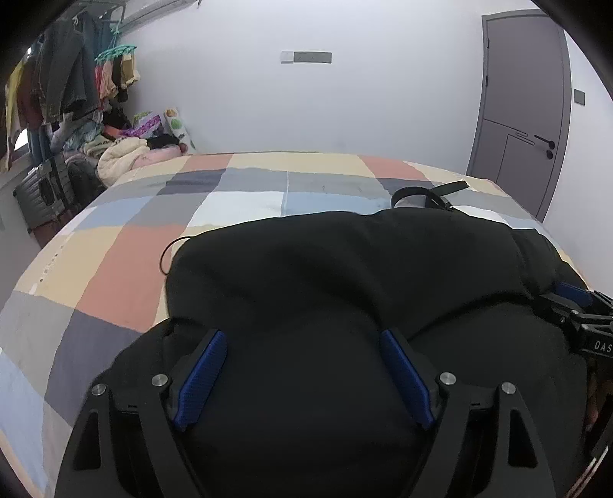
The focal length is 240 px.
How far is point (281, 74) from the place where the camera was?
47.66 inches

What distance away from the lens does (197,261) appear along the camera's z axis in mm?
134

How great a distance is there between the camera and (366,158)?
763 mm

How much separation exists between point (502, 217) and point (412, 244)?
0.64m

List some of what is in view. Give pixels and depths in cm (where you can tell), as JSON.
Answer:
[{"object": "grey door", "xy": [525, 107]}, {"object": "thin black cord", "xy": [164, 256]}, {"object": "black belt", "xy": [421, 193], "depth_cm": 49.9}, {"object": "large black garment", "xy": [325, 276], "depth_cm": 12.8}, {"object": "patchwork bed cover", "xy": [115, 276], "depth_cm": 30.7}, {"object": "grey suitcase", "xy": [42, 191]}]

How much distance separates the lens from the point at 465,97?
3.745 feet

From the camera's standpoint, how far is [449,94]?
1.16m

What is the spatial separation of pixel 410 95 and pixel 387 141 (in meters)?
0.44

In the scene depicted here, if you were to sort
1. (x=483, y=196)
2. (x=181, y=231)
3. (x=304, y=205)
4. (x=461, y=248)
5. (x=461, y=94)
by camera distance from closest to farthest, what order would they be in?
(x=461, y=248), (x=181, y=231), (x=304, y=205), (x=483, y=196), (x=461, y=94)

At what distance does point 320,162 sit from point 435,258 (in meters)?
0.66

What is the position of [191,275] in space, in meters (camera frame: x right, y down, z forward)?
(-0.069, 0.004, 0.132)

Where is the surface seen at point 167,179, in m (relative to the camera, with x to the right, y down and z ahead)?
(-0.441, -0.288, 0.627)

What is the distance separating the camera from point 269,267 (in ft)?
0.42

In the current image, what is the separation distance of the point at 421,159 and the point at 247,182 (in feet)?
5.27

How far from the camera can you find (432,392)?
0.07m

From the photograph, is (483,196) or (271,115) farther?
(271,115)

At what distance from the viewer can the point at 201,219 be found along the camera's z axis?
1.436ft

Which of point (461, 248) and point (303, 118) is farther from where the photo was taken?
point (303, 118)
